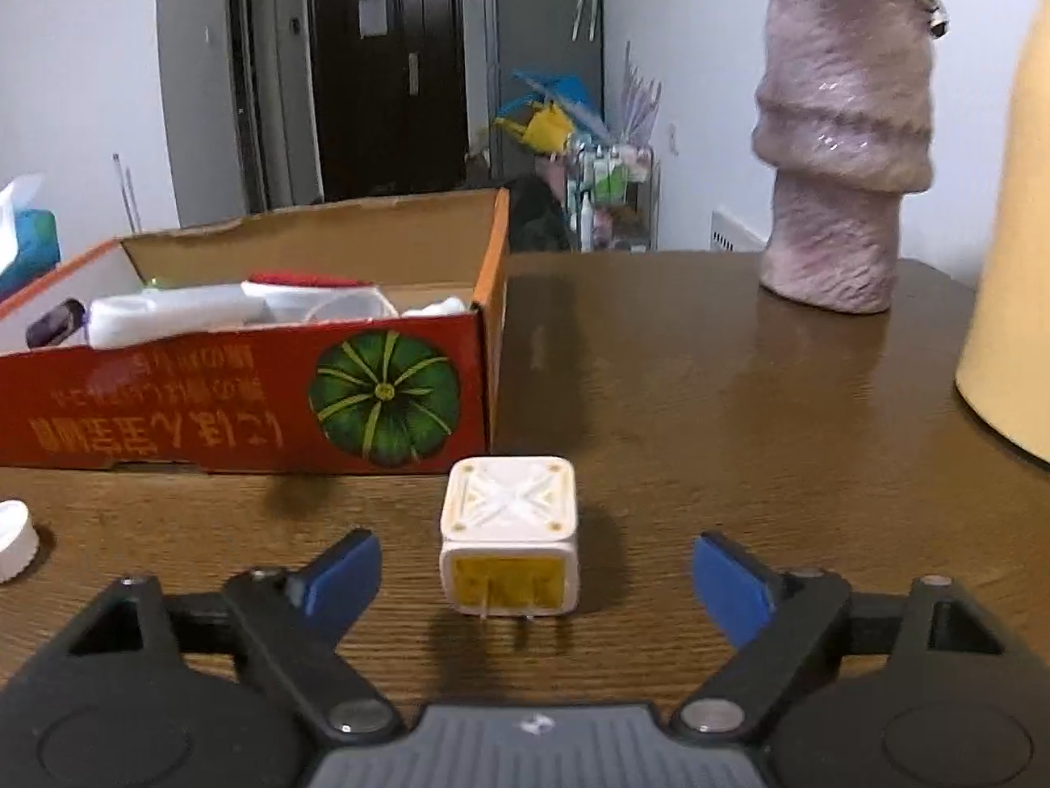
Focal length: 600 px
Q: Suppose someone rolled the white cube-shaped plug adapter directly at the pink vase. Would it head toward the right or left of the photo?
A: right
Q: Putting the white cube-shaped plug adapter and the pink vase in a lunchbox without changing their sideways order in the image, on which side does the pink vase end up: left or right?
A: right
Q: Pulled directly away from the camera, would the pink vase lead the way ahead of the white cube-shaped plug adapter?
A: yes
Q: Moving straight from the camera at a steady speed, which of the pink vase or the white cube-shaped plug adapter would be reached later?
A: the pink vase
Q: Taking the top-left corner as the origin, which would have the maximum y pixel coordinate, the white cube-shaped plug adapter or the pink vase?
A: the white cube-shaped plug adapter
